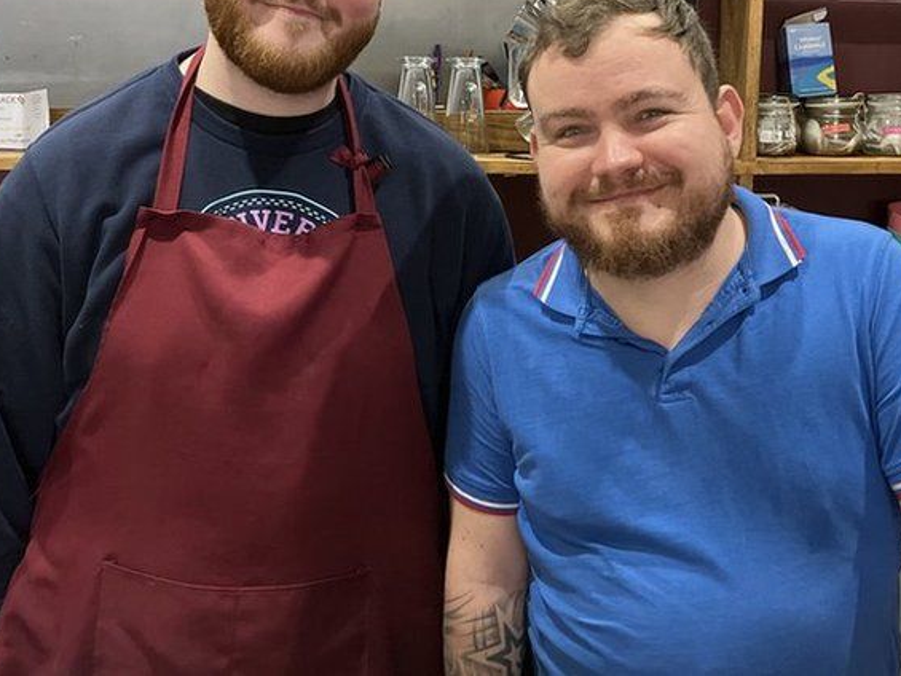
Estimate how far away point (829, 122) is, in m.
2.672
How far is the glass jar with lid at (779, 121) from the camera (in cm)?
266.4
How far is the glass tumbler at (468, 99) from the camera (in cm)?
272.1
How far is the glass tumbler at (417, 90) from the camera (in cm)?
273.2
